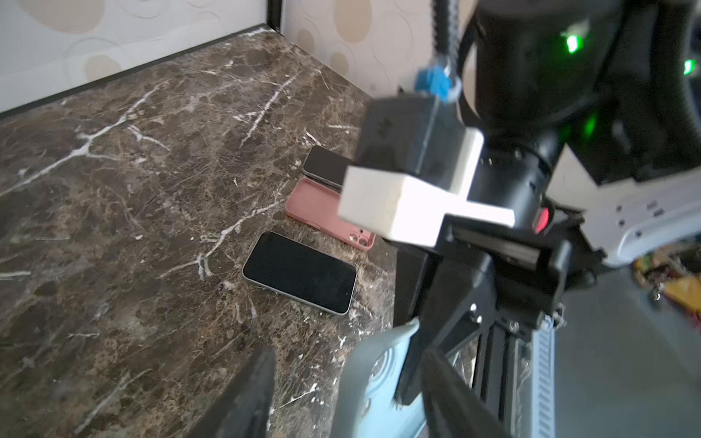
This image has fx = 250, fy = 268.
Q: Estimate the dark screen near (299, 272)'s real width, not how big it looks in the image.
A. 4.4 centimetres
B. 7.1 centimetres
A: B. 7.1 centimetres
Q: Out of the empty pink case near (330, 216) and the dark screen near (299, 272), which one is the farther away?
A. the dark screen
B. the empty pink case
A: B. the empty pink case
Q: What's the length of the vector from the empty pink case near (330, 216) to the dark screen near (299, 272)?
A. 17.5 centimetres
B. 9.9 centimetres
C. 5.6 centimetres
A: B. 9.9 centimetres
